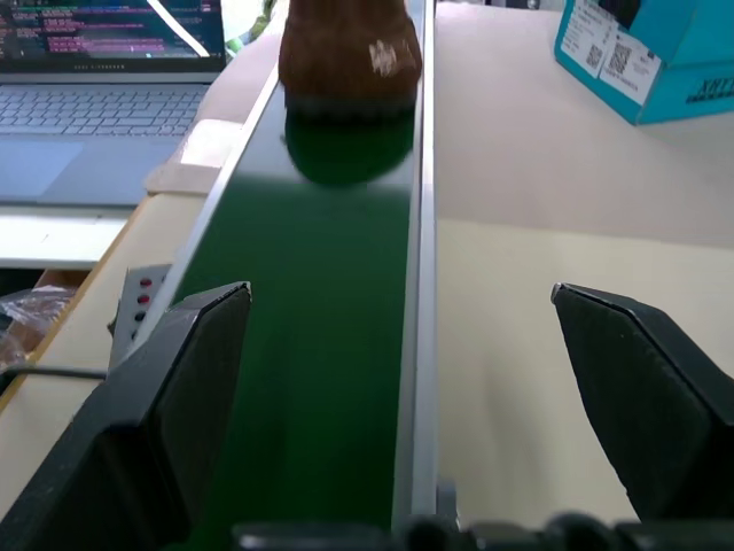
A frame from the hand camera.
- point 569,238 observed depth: 271 millimetres.
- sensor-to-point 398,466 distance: 119 millimetres.
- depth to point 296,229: 181 millimetres.
